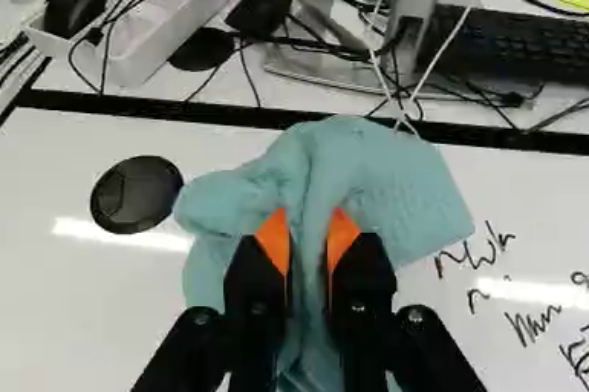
To grasp the round black disc at (135, 195), what opening width is needed, in cm? Number only.
8.8

How far is the round black disc at (135, 195) from me, looking through this camera, in cm? Number only.
36.0

